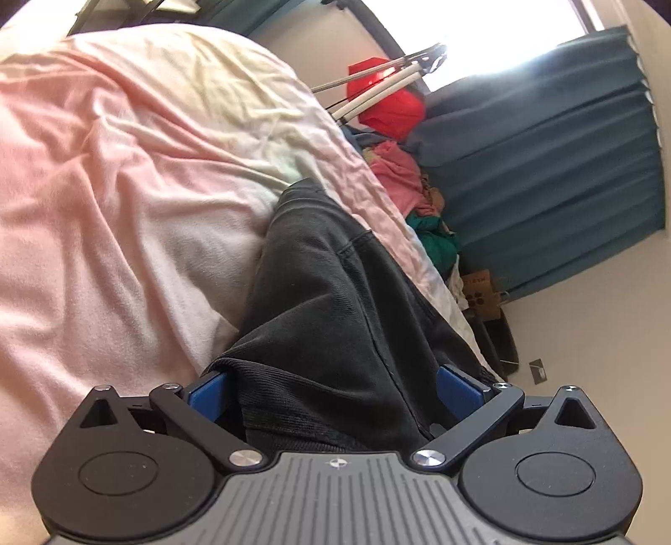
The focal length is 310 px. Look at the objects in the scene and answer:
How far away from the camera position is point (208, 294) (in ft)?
0.664

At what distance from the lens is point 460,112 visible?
135.5 centimetres

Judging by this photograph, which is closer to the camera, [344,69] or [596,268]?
[344,69]

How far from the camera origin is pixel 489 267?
1942 millimetres

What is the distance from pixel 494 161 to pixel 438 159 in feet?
1.090

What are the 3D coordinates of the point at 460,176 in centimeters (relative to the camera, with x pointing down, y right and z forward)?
(-66.3, 68.5, 159.9)

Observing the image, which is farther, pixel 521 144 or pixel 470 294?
pixel 470 294

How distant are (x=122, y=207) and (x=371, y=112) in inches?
51.74

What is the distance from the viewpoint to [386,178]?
1.371m

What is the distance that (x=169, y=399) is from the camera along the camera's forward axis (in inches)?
3.28

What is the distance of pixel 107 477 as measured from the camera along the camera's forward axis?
1.69 inches

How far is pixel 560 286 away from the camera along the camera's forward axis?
187.7 centimetres

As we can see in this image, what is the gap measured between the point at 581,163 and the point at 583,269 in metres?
0.813

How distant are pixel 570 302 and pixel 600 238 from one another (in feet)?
1.737

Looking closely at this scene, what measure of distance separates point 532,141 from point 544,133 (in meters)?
0.097

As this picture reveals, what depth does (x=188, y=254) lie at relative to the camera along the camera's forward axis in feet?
0.633

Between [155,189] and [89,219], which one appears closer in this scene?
[89,219]

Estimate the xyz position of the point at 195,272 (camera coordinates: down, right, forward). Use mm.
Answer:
(-14, -98, 196)

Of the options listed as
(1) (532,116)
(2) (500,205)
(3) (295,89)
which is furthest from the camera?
(2) (500,205)

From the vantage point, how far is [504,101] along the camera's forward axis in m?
1.264

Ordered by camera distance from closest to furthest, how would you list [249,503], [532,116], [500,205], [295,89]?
[249,503] → [295,89] → [532,116] → [500,205]

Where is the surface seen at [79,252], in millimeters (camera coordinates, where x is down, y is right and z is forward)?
(-21, -135, 119)

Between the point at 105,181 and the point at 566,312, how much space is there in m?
2.316
